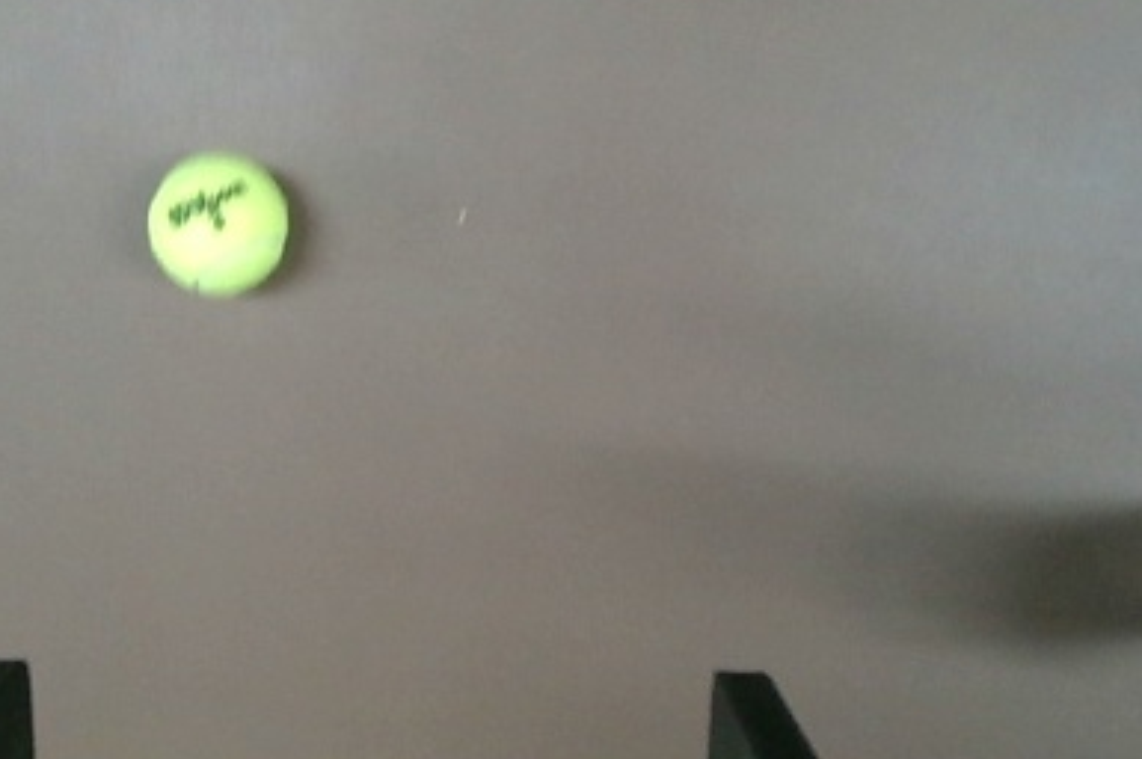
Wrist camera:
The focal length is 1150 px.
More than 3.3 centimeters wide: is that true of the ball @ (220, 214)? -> Yes.
